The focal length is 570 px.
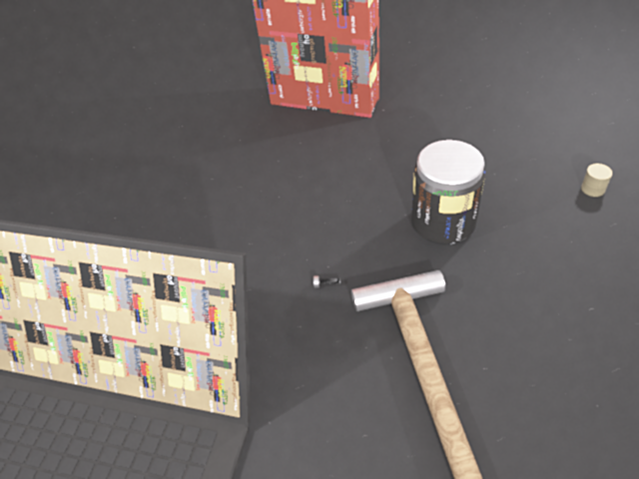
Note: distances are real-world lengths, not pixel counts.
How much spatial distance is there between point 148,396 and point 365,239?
33.7cm

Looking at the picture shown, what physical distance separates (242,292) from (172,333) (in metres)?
0.097

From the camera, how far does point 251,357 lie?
0.662 metres

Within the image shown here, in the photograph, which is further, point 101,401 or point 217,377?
point 101,401

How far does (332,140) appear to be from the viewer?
2.981 ft

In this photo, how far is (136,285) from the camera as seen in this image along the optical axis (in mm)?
559

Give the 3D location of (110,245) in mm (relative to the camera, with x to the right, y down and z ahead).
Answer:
(-203, 6, 549)

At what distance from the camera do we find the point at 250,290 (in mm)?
725

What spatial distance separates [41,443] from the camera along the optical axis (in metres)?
0.601

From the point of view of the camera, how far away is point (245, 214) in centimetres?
81.7

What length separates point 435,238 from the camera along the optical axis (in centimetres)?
73.6

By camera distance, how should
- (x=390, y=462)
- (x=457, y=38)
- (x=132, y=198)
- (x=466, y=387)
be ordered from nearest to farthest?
(x=390, y=462) → (x=466, y=387) → (x=132, y=198) → (x=457, y=38)

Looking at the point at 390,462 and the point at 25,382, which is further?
the point at 25,382

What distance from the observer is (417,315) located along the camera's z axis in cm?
65.6

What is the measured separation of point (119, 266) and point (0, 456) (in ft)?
0.813

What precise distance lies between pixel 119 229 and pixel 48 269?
9.58 inches

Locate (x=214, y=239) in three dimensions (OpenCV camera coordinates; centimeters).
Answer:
(-14.7, 0.1, 78.9)
